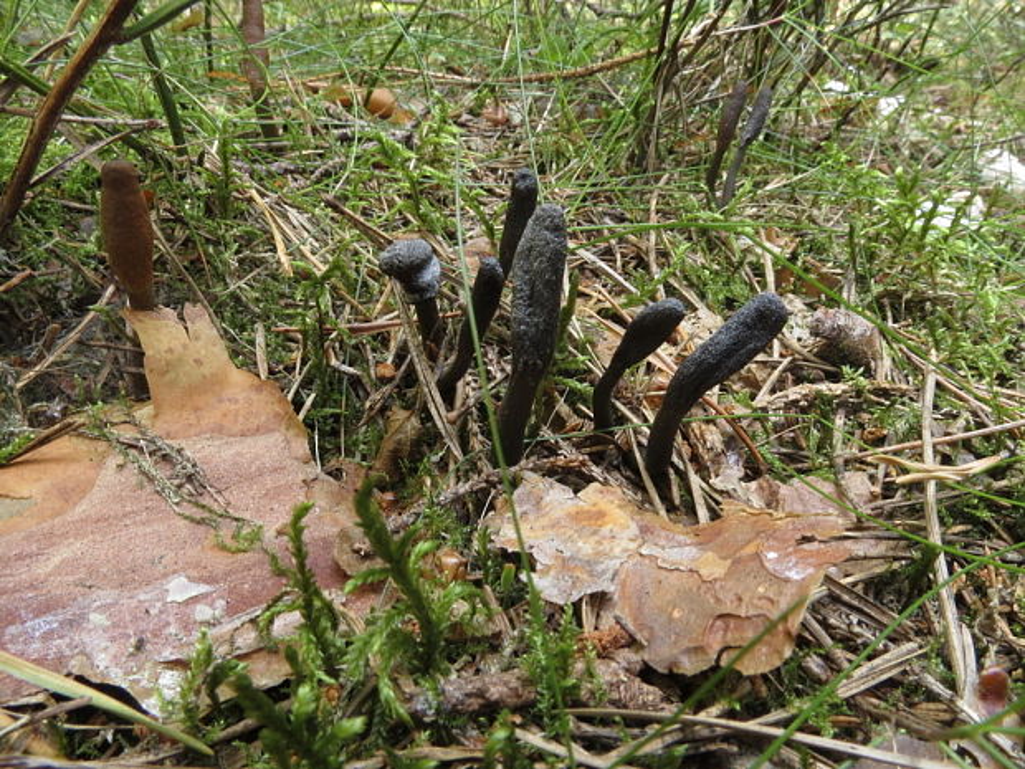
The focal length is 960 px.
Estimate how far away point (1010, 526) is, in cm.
21.7
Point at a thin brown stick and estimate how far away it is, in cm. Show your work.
Location: (939, 563)
Edge pixels: (933, 354), (963, 695)
Apparent span = sqrt((963 - 933)^2 + (695 - 354)^2) = 342 px
Physical span ≈ 6.7 cm
Depth = focal length * physical span / apparent span = 960 * 6.7 / 342 = 18.8 cm
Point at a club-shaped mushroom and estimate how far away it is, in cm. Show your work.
Location: (534, 323)
Edge pixels: (511, 462), (551, 204)
Apparent span = sqrt((551 - 511)^2 + (462 - 204)^2) = 261 px
Physical span ≈ 5.2 cm
Depth = focal length * physical span / apparent span = 960 * 5.2 / 261 = 19.1 cm
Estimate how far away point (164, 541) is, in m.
0.189
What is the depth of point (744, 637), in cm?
17.3
